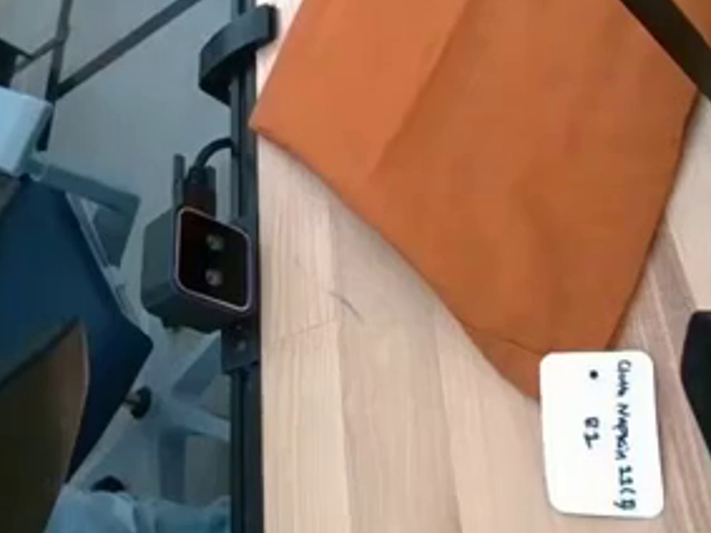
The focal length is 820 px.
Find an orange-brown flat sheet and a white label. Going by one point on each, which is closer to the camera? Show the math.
Orange-brown flat sheet: at (528, 79), depth ≈ 32.2 cm
White label: at (601, 436), depth ≈ 25.0 cm
Depths: 25.0 < 32.2
Answer: white label
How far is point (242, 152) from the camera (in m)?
0.438
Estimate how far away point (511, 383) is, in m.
0.276
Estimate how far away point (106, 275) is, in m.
1.050
